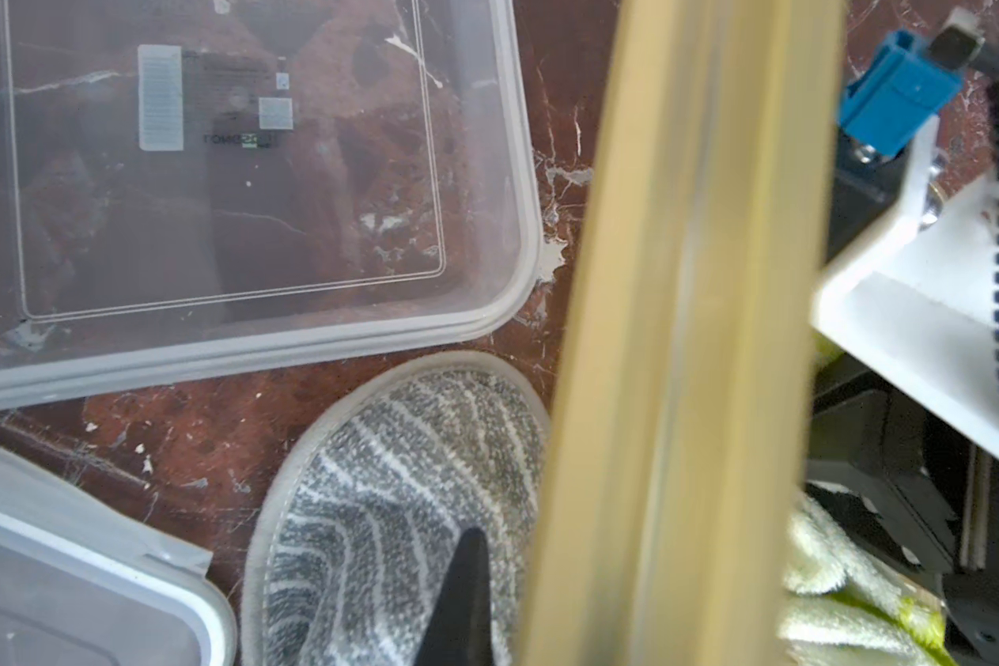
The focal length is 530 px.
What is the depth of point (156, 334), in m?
0.18
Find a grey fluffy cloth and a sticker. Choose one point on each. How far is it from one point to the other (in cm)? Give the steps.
Grey fluffy cloth: at (419, 459), depth ~ 16.8 cm
Sticker: at (160, 87), depth ~ 18.5 cm
Difference in the image plane ~ 14.8 cm
Depth difference = 18.5 - 16.8 = 1.7 cm
Total distance = sqrt(difference in the image plane**2 + depth difference**2) = sqrt(14.8**2 + 1.7**2) = 14.9 cm
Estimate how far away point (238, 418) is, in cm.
18.2
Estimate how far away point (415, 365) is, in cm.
18.4
